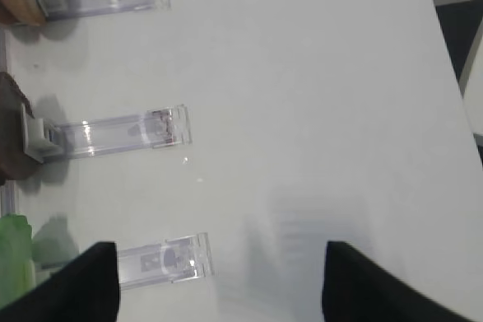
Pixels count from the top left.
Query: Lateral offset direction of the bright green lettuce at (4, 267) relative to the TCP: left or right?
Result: left
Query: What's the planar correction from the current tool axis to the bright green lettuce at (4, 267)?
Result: 14.7cm to the left, 8.6cm down
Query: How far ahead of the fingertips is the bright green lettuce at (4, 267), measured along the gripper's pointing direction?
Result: roughly 13.3cm
